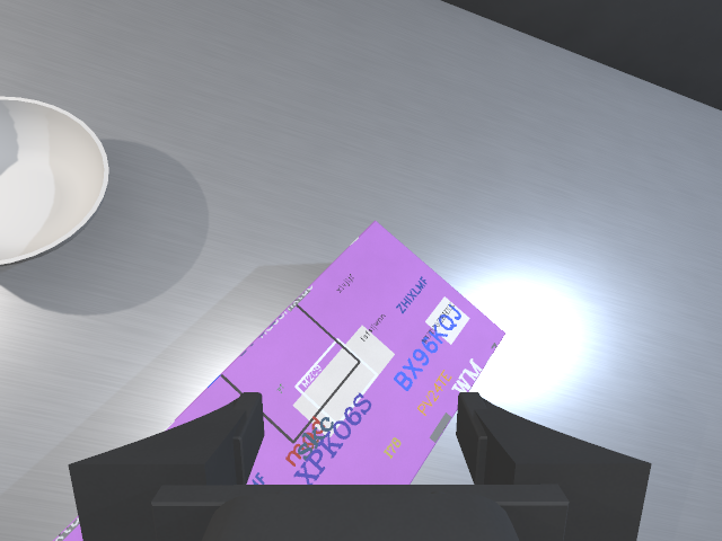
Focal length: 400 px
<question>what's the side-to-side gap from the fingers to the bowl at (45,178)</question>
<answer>24.5 centimetres left to line up with the bowl at (45,178).</answer>
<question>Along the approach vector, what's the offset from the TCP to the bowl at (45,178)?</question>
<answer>Roughly 19.8 centimetres.</answer>
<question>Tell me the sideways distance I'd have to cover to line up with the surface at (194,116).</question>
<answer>That's 15.3 centimetres left.</answer>
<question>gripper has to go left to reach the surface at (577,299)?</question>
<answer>no</answer>
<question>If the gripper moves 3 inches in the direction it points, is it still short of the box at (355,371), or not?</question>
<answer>yes</answer>
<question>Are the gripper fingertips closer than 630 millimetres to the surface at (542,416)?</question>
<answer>yes</answer>
